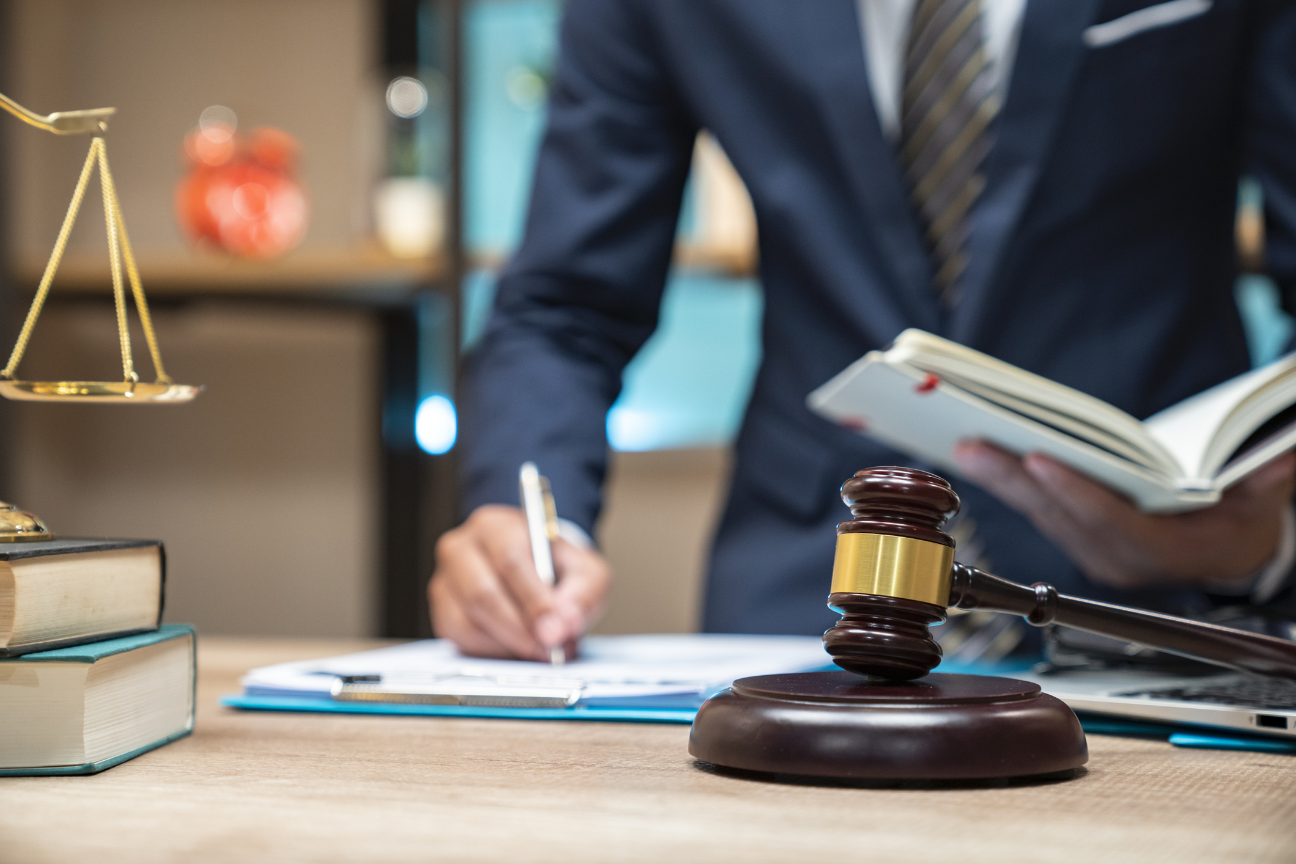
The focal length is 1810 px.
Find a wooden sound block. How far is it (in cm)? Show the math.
Pixel: (887, 726)
Opposite edges: (696, 721), (1081, 729)
Size in pixels = sqrt((1081 - 696)^2 + (729 - 721)^2) = 385 px
Real size: about 12.4 cm
Depth = focal length * real size / size in pixels = 1810 * 12.4 / 385 = 58.3 cm
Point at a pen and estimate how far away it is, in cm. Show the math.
Pixel: (541, 530)
Opposite edges: (530, 462), (559, 665)
Size in pixels = sqrt((559 - 530)^2 + (665 - 462)^2) = 205 px
Real size: about 10.0 cm
Depth = focal length * real size / size in pixels = 1810 * 10.0 / 205 = 88.3 cm
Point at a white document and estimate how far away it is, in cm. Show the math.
Pixel: (590, 670)
Opposite edges: (243, 680), (828, 660)
Size in pixels = sqrt((828 - 243)^2 + (680 - 660)^2) = 585 px
Real size: about 25.5 cm
Depth = focal length * real size / size in pixels = 1810 * 25.5 / 585 = 78.9 cm
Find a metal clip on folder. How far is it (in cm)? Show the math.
Pixel: (459, 690)
Opposite edges: (332, 688), (581, 690)
Size in pixels = sqrt((581 - 332)^2 + (690 - 688)^2) = 249 px
Real size: about 9.9 cm
Depth = focal length * real size / size in pixels = 1810 * 9.9 / 249 = 72.0 cm
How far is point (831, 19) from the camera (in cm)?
97.0
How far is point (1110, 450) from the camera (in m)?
0.77
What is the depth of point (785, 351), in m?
1.04
